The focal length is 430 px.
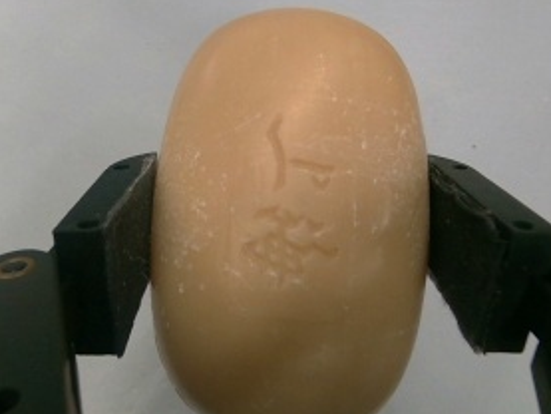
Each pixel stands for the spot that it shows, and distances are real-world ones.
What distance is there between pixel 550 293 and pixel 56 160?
0.550 feet

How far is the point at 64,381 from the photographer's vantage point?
0.168 feet

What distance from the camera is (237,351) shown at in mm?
80

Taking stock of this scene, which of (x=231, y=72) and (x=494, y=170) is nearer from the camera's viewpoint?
(x=231, y=72)

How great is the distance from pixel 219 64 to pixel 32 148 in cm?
11.7

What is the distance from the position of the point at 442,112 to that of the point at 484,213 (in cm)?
11.5

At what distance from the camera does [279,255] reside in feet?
0.258

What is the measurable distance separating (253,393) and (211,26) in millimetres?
154

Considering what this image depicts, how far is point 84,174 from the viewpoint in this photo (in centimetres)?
16.9

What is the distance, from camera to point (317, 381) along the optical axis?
8.3 centimetres

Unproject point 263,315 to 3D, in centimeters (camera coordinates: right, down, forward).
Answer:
(-0.2, 2.0, 7.9)

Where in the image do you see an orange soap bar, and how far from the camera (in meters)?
[289, 225], 0.079 meters

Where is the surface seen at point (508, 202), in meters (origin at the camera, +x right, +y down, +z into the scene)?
(0.044, -0.001, 0.084)

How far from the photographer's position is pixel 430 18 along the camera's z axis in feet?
0.624

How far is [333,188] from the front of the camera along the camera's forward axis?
0.264 feet

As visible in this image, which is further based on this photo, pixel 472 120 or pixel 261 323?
pixel 472 120

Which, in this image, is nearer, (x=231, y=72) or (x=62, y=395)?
(x=62, y=395)

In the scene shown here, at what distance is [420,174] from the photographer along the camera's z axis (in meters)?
0.094
